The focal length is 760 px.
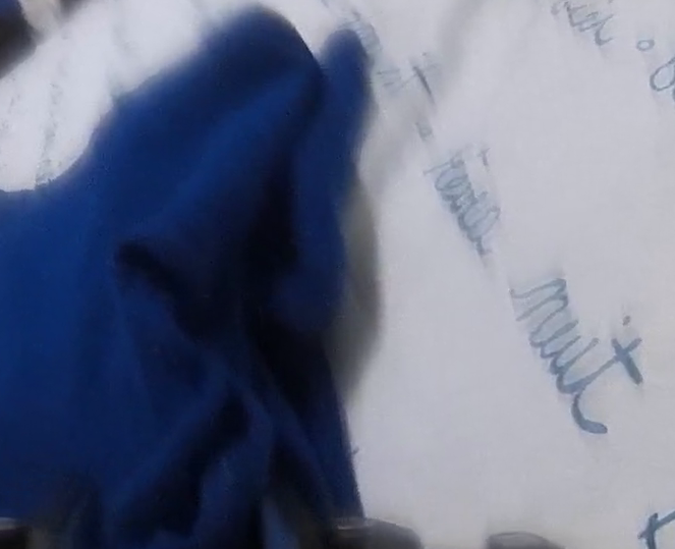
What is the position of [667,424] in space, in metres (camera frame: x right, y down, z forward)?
(0.064, 0.027, 0.133)

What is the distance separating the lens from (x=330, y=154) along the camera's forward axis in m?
0.22

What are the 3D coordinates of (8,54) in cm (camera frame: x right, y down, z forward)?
(-35.4, -24.9, 76.1)

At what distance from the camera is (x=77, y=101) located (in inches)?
18.59

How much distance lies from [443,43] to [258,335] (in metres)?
0.14

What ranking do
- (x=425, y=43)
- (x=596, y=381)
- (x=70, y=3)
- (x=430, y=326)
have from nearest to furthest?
(x=596, y=381)
(x=430, y=326)
(x=425, y=43)
(x=70, y=3)

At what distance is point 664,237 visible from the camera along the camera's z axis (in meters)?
0.16

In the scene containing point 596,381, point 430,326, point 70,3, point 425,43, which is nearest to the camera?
point 596,381

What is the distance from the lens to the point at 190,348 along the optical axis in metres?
0.15

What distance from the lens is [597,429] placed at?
0.14m

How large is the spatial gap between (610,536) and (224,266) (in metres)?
0.10

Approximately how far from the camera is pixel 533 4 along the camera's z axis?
0.24 meters

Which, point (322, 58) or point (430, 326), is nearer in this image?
point (430, 326)

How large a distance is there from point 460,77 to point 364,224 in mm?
61

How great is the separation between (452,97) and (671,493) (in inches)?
5.78

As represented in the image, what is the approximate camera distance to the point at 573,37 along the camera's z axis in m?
0.22

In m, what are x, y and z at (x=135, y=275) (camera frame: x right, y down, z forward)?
(-0.043, 0.000, 0.159)

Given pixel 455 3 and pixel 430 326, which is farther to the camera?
pixel 455 3

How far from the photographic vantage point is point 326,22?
1.045 ft

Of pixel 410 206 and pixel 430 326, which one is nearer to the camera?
pixel 430 326

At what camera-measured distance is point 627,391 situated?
0.468 ft

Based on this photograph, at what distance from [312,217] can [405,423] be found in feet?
0.18

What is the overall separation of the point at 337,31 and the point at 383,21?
20 mm
